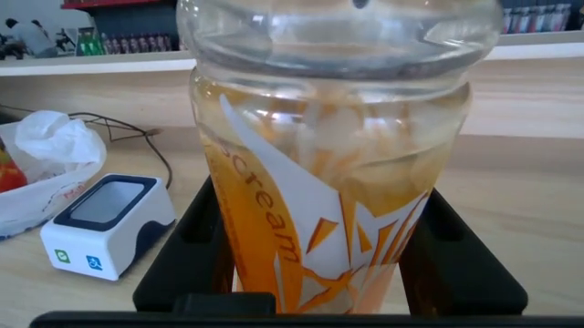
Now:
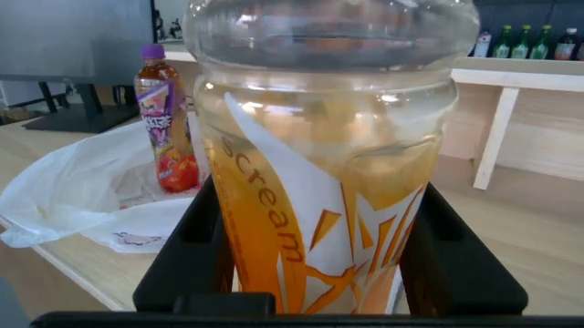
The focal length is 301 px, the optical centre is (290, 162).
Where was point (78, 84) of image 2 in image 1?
out of view
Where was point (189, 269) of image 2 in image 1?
on the gripper
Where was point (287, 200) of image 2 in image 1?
moved
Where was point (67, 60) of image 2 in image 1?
out of view
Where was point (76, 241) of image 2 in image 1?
out of view
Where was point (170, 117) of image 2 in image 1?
out of view
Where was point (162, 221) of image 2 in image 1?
out of view
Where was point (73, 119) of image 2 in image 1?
out of view
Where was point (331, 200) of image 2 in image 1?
moved
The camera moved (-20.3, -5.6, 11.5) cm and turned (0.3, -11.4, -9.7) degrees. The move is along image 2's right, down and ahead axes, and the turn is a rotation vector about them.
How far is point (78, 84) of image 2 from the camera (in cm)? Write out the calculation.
Same point in image 1: out of view, so can't triangulate
Depth by eye ≈ 75.9 cm
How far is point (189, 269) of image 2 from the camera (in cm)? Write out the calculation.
Same point in image 1: it moves with the camera, so can't triangulate
Depth by eye ≈ 7.3 cm
